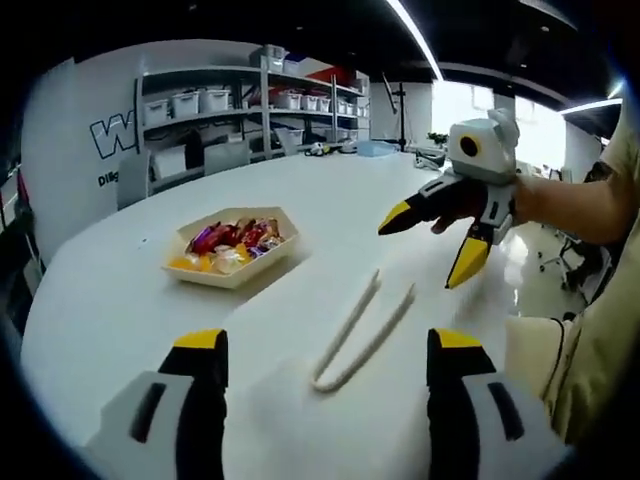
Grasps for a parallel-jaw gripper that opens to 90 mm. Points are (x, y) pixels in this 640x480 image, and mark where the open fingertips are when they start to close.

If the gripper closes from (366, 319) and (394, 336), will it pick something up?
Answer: No

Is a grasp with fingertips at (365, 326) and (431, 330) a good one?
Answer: No

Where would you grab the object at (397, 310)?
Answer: [[388, 302], [410, 314]]

